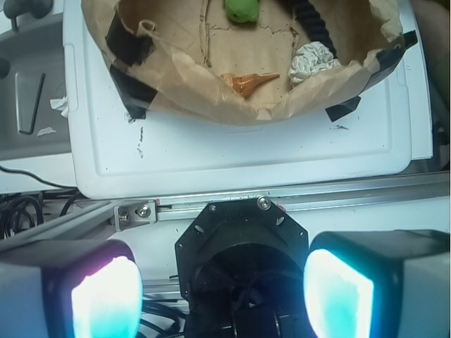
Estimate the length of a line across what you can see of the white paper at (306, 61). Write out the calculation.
Physical span: about 4.8 cm
Edges: (289, 69), (330, 51)
Apparent span = sqrt((330 - 289)^2 + (69 - 51)^2) = 45 px
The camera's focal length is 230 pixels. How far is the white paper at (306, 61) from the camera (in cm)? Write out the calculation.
Distance from the camera = focal length * physical span / apparent span = 230 * 4.8 / 45 = 24.5 cm
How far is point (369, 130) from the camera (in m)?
0.277
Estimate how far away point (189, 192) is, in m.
0.288
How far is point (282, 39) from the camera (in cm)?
26.7
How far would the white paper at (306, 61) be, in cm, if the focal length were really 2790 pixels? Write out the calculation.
Distance from the camera = focal length * physical span / apparent span = 2790 * 4.8 / 45 = 297.6 cm
